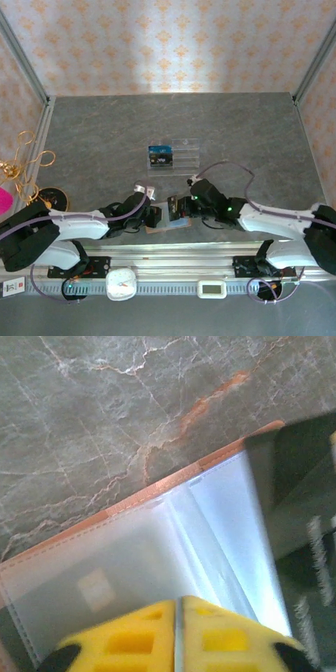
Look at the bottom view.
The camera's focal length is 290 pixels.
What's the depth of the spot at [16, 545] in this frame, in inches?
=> 3.5
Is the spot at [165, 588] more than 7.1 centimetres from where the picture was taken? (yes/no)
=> yes
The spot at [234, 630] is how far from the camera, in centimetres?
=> 6.9
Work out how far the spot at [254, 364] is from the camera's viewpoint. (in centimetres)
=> 14.8
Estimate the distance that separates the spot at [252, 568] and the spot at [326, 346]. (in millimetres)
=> 155
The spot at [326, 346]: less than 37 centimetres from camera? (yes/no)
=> yes
